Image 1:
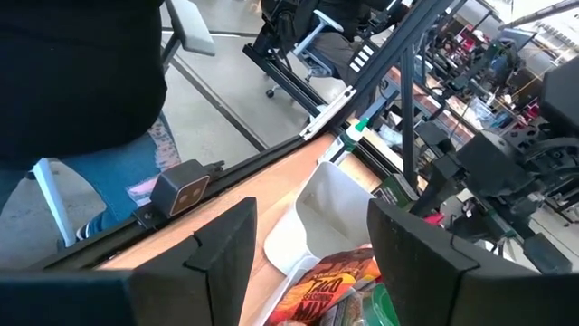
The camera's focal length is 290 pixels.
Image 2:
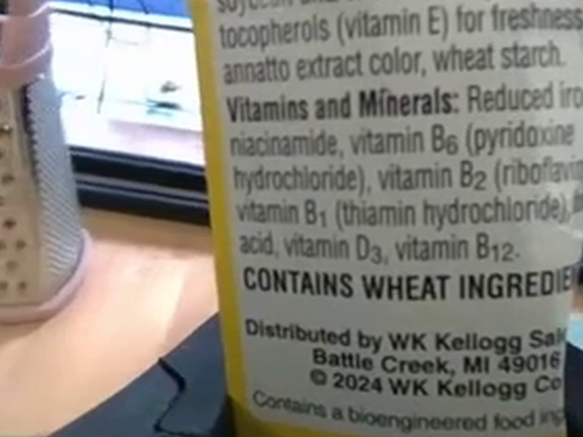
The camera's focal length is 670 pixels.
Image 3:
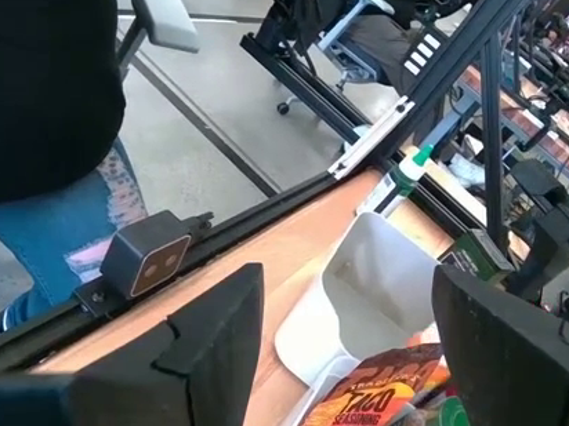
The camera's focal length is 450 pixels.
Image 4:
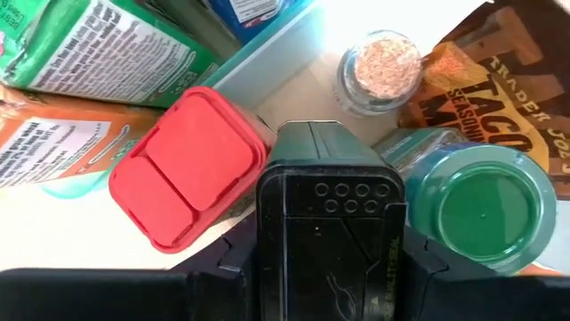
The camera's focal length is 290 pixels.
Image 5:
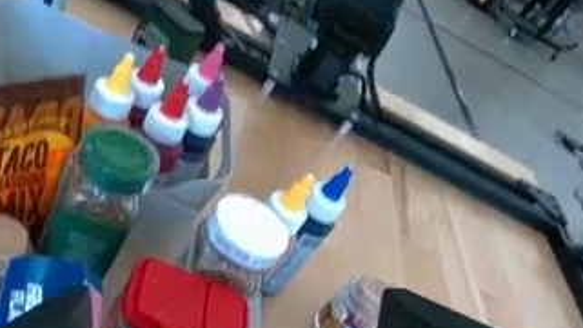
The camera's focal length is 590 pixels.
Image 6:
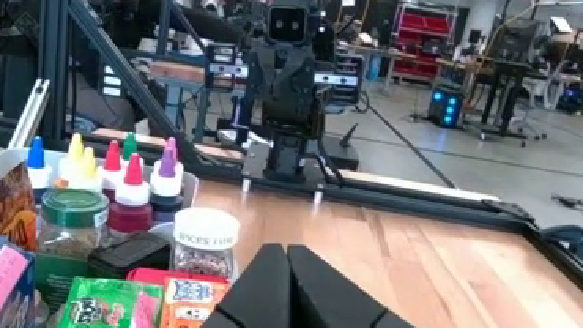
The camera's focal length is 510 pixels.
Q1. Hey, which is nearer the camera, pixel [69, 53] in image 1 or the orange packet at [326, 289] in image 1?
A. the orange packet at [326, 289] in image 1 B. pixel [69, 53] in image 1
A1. A. the orange packet at [326, 289] in image 1

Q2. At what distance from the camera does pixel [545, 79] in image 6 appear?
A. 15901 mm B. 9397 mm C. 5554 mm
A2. C. 5554 mm

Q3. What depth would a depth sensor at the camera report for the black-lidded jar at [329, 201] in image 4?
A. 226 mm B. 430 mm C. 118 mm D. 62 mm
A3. D. 62 mm

